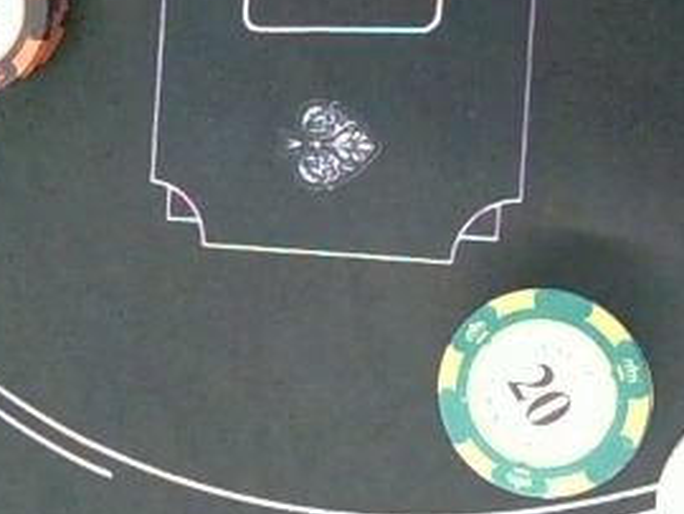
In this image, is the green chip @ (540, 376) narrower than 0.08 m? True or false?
true
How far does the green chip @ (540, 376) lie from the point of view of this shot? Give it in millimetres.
188 mm
